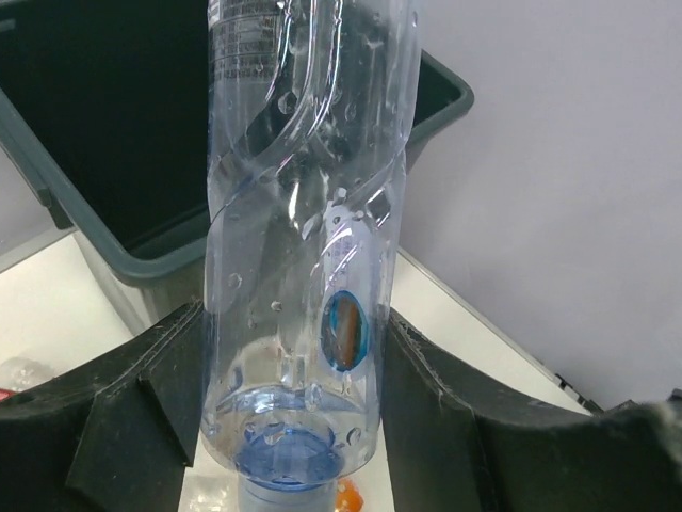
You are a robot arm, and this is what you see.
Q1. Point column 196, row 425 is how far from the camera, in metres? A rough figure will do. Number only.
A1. 0.12

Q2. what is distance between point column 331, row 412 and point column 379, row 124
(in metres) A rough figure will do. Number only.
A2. 0.07

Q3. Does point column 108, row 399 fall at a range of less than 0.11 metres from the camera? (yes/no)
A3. Yes.

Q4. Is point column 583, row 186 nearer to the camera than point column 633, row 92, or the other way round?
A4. point column 633, row 92

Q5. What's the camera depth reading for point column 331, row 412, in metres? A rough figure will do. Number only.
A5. 0.12

